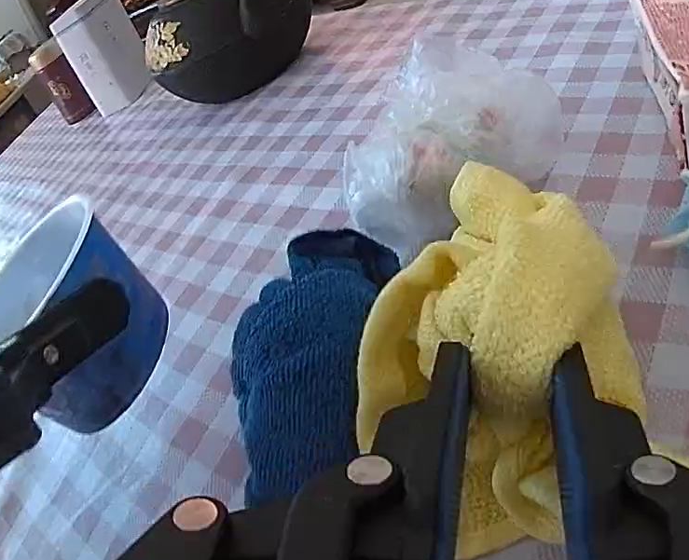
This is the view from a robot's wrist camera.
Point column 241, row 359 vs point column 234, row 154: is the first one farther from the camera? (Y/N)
N

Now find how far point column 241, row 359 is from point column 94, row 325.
5.0 cm

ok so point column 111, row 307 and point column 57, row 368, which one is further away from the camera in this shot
point column 111, row 307

